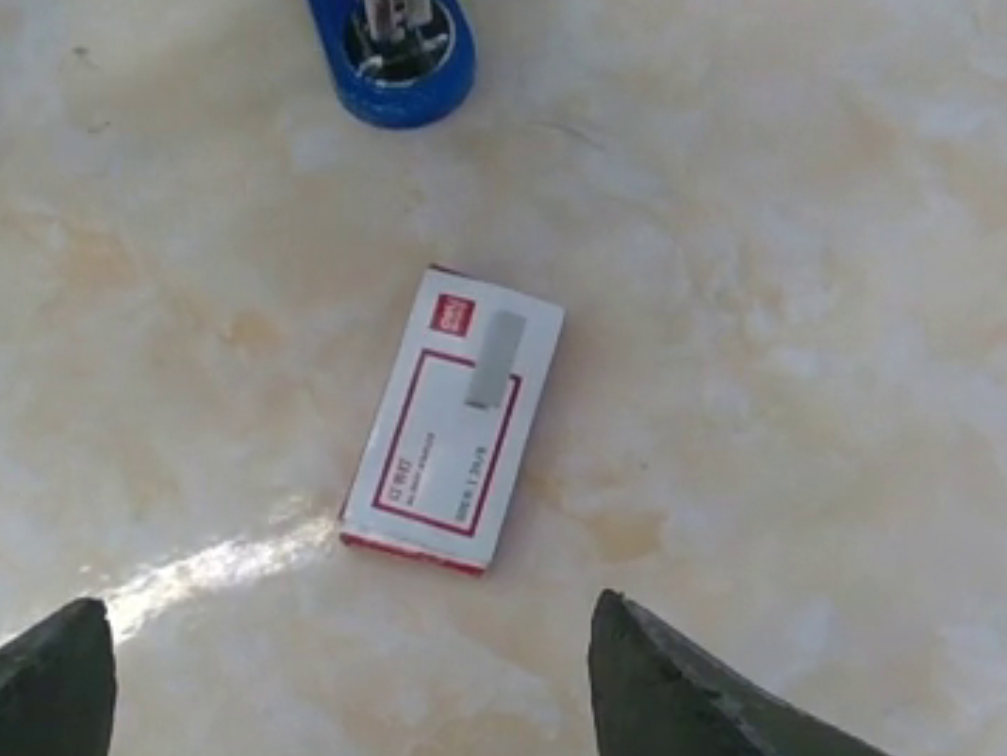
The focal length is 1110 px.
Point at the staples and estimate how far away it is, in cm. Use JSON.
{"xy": [453, 420], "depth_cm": 27.9}
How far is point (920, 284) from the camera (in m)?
0.298
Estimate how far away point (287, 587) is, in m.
0.287
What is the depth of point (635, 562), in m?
0.287
